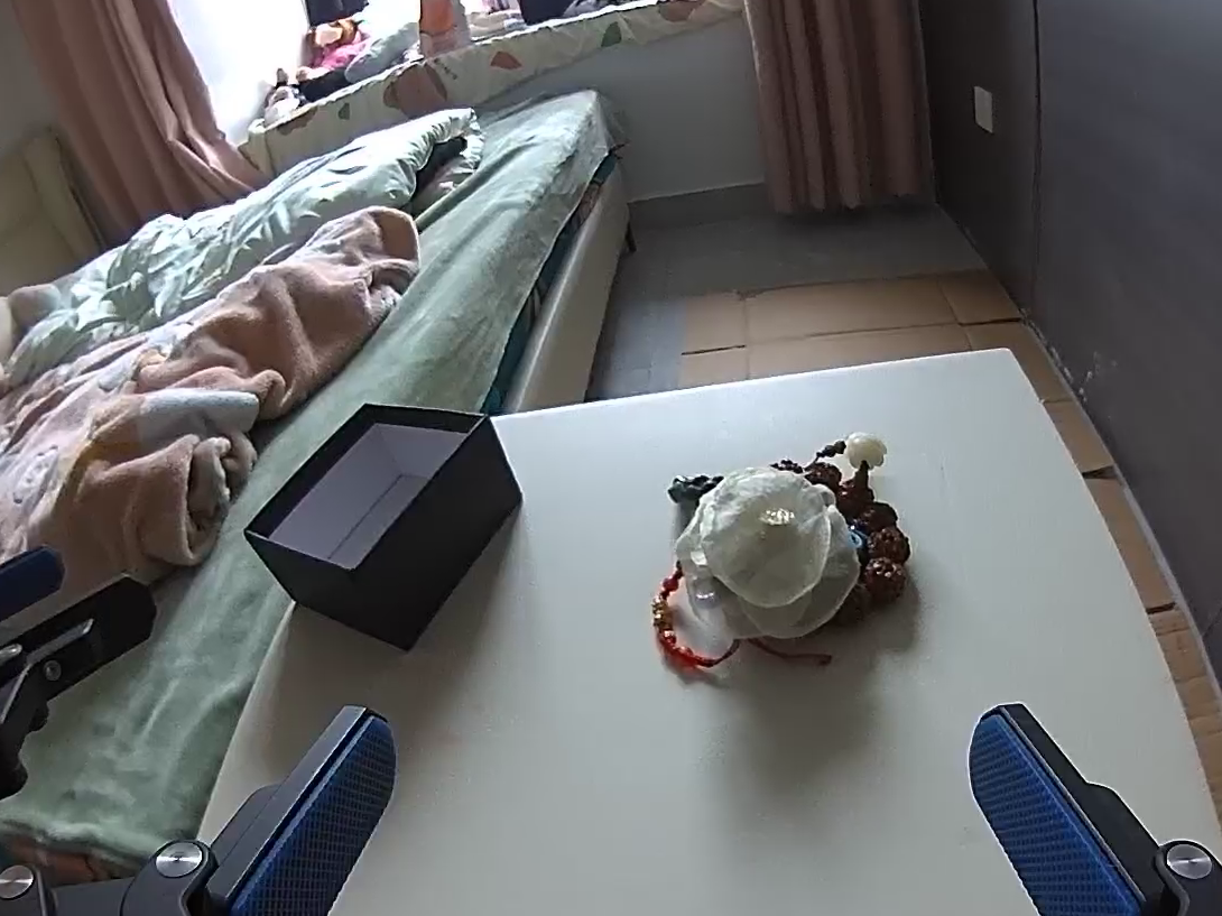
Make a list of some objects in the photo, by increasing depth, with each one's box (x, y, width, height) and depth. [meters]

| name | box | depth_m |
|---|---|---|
| black open box | [246, 405, 274, 244] | 0.391 |
| light green quilt | [9, 110, 473, 275] | 0.928 |

